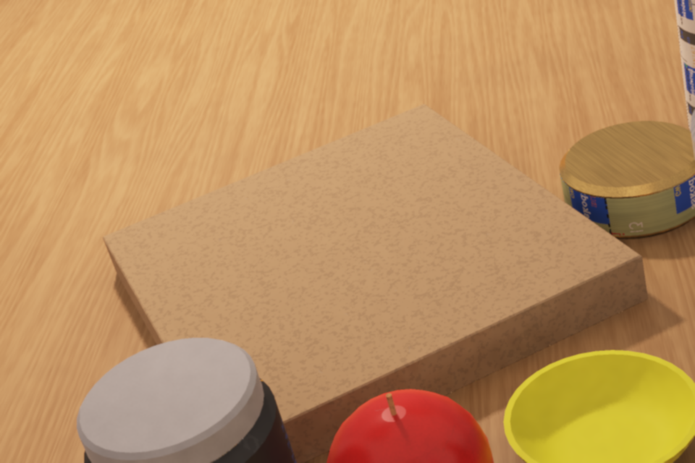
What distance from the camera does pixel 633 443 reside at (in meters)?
0.576

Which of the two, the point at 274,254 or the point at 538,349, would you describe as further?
the point at 274,254

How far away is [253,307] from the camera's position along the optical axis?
0.703m

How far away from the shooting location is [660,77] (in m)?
0.886

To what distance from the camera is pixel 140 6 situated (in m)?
1.294

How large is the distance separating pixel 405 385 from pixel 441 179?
0.607ft

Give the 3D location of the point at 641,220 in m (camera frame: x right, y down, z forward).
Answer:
(0.166, -0.006, 0.711)

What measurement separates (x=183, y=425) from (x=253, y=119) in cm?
53.0

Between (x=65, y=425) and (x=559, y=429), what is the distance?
0.910ft

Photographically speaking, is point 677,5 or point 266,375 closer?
point 266,375

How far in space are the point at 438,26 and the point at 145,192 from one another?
0.299m

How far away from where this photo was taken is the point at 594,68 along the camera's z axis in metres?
0.923

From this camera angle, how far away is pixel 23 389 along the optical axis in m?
0.741

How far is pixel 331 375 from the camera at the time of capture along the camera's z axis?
63.2cm

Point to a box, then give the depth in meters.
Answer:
[376, 270], 0.705 meters

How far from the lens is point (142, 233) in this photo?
31.84 inches

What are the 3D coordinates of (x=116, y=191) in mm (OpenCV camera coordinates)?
(-172, -30, 938)

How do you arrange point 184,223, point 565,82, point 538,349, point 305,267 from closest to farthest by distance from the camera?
point 538,349 < point 305,267 < point 184,223 < point 565,82
